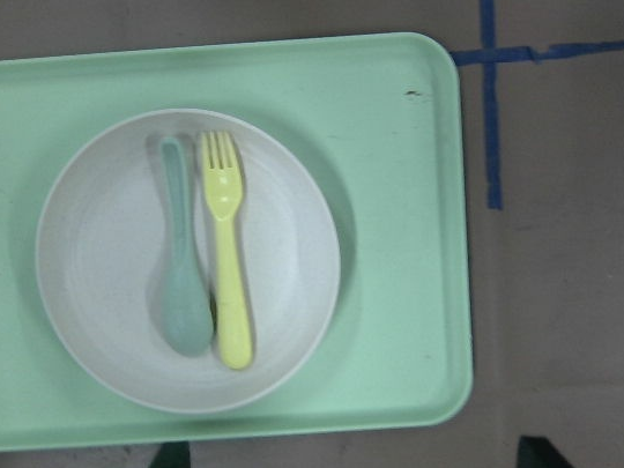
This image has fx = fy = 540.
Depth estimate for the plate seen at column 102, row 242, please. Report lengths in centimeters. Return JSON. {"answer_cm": 36.6}
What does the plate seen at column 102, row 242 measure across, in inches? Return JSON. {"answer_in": 7.9}
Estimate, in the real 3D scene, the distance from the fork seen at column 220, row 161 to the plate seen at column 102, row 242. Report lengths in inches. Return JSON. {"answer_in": 3.9}
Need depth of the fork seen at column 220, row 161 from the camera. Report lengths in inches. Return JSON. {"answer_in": 14.0}
